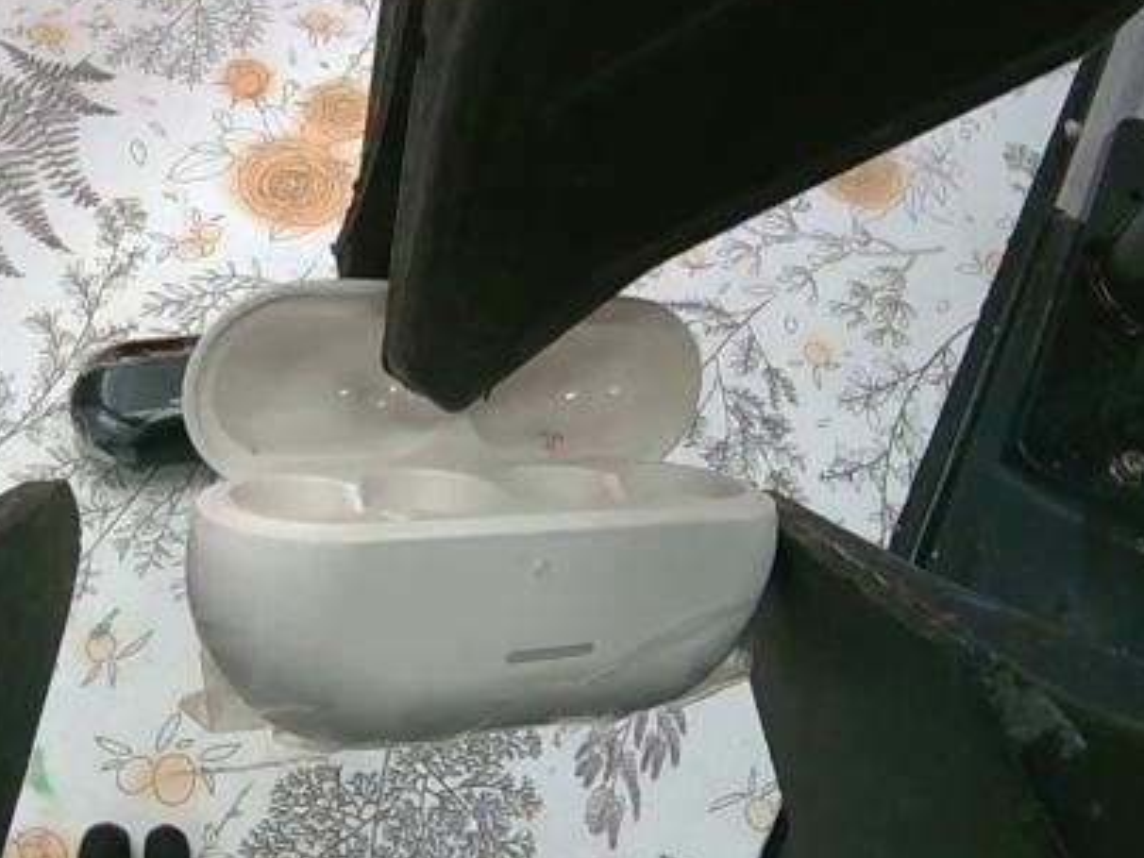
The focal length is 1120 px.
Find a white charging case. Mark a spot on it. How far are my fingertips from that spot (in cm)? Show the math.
Where the fingertips would meet: pixel (400, 512), depth ≈ 14.9 cm
White charging case: pixel (417, 573), depth ≈ 10.3 cm
Ahead = object depth - fingertip depth = 10.3 - 14.9 = -4.6 cm
Right of the fingertips ≈ 0.2 cm
Down from the fingertips ≈ 0.0 cm
Distance = √(ahead² + right² + down²) = √((-4.6)² + 0.2² + 0.0²) = 4.6 cm
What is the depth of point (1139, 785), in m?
0.07
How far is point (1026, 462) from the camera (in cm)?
36.5
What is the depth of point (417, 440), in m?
0.13
